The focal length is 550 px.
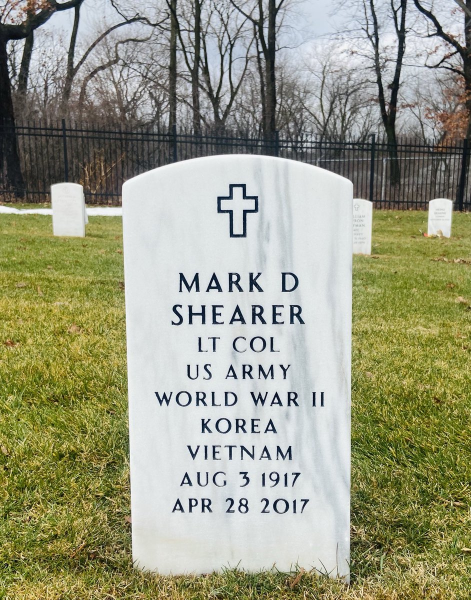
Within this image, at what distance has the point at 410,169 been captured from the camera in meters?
29.3

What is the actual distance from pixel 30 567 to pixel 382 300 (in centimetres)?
469

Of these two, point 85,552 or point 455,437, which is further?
point 455,437

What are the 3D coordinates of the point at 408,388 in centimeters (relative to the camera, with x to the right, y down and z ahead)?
(105, 53, 330)

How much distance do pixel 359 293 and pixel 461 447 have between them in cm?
371

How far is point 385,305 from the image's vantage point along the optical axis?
5582mm

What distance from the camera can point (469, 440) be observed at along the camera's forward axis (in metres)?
2.62

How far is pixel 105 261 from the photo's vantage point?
25.1 feet

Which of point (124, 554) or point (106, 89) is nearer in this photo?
point (124, 554)

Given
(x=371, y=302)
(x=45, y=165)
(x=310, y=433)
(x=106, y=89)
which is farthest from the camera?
(x=106, y=89)

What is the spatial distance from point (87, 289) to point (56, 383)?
9.00 ft

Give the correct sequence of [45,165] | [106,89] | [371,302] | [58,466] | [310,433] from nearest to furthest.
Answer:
[310,433] → [58,466] → [371,302] → [45,165] → [106,89]

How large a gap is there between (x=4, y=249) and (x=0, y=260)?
933mm

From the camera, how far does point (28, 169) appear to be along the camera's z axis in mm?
20047

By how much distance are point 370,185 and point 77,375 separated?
53.7 ft

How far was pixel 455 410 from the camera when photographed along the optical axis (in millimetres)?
2963

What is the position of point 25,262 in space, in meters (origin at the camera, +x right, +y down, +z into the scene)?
(-2.75, -0.49, 7.16)

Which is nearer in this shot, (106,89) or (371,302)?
(371,302)

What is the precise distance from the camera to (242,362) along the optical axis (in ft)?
5.63

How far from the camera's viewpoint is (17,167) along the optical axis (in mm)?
17266

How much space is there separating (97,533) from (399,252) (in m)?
9.06

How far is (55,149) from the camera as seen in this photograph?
20.0 meters

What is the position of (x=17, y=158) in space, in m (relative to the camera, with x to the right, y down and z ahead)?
(-6.86, -4.45, 17.20)
